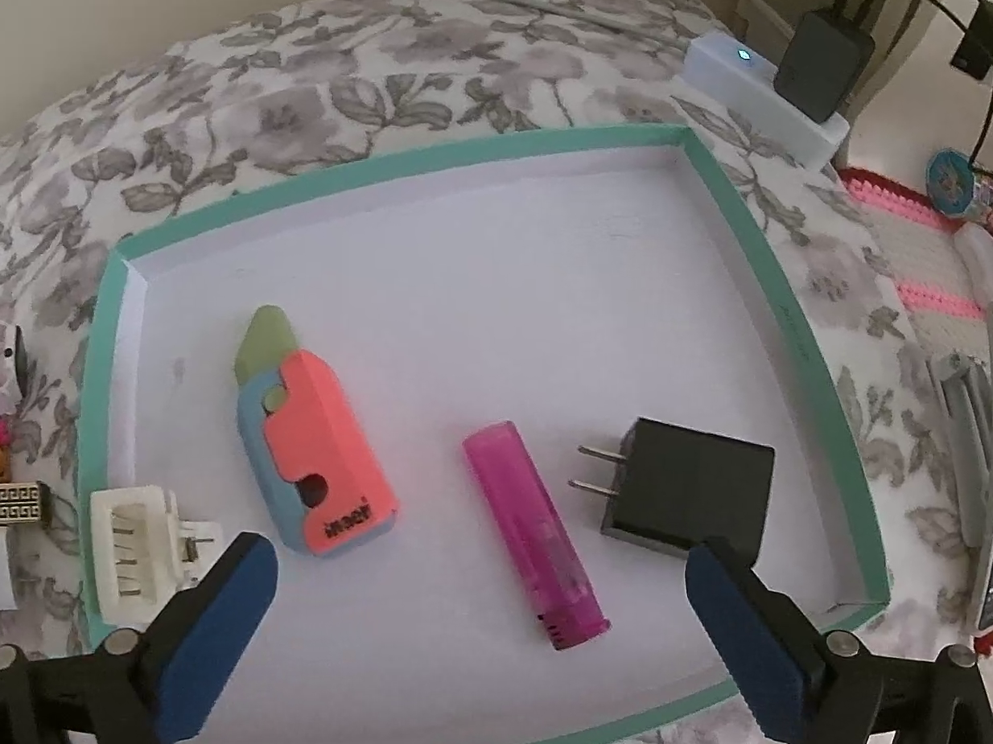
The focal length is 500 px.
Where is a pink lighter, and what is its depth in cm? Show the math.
Pixel: (533, 534)
Edge pixels: (506, 548), (562, 522)
Span in pixels = sqrt((562 - 506)**2 + (548 - 522)**2) = 62 px
Real span ~ 2.0 cm
Distance = focal length * real span / span in pixels = 500 * 2.0 / 62 = 16.1 cm
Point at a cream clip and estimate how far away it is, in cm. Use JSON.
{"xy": [134, 553], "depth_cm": 14.2}
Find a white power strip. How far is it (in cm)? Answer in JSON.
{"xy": [758, 83], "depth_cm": 22.7}
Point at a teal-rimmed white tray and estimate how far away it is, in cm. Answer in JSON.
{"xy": [743, 211], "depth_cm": 18.6}
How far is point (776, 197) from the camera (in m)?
0.226
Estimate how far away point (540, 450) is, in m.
0.179
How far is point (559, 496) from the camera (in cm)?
17.2
